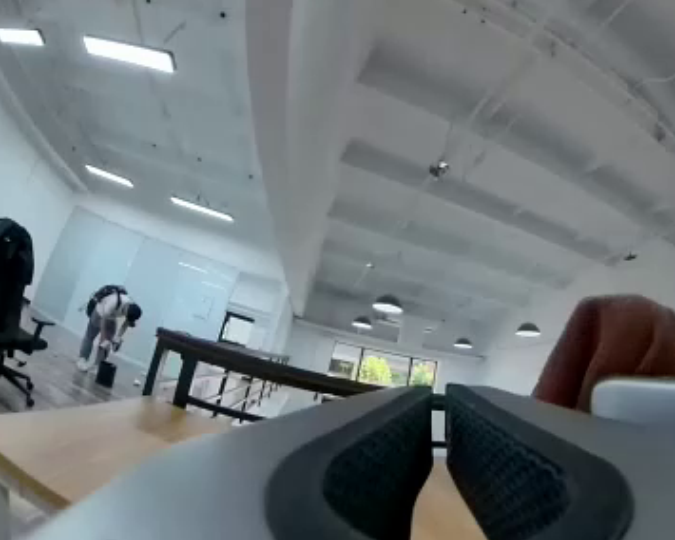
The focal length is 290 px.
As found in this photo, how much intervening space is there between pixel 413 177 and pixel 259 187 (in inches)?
118.54

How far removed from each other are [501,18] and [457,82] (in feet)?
2.69

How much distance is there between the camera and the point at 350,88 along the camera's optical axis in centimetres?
267.7

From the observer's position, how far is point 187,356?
124.5 centimetres

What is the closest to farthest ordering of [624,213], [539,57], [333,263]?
[539,57] → [624,213] → [333,263]

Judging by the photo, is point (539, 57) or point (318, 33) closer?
point (318, 33)

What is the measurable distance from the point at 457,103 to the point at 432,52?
61.7 centimetres

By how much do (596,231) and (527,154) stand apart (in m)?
2.30

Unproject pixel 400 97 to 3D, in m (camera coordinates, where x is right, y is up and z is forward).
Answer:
(0.531, 1.716, 2.560)

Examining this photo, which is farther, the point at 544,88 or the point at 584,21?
the point at 544,88

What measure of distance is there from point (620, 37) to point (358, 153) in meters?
3.26

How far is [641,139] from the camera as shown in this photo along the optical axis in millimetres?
1691

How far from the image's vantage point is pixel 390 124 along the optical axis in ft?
10.27

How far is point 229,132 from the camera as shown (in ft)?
14.10

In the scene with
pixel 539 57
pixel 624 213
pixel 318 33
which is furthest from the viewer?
pixel 624 213

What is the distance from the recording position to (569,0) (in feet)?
3.49

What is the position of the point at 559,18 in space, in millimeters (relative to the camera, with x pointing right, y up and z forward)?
(1438, 1865, 1206)

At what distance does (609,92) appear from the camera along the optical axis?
1429 mm

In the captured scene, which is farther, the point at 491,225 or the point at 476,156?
the point at 491,225

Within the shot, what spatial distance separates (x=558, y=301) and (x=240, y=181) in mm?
6973

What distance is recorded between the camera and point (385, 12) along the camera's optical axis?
1.90 metres

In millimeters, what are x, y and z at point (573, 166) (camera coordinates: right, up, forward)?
(2671, 1230, 2467)

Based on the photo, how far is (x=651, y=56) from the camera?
0.98 meters
